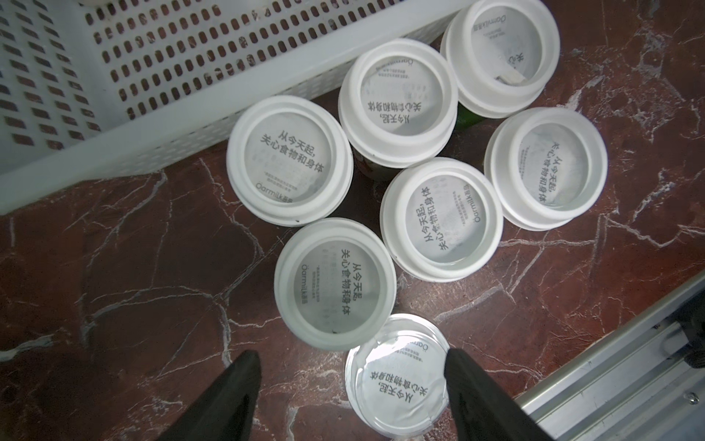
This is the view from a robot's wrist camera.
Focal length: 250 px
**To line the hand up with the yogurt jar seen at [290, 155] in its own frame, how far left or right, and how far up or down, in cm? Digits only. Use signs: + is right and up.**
-3.7, 5.3

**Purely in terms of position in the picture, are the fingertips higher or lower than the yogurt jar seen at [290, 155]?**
lower

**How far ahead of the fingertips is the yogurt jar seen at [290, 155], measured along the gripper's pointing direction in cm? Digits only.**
8.6

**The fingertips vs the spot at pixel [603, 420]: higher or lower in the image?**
higher

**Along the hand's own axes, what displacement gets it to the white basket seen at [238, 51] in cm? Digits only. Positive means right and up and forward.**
-9.5, 11.2, 18.4

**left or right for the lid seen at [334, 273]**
left

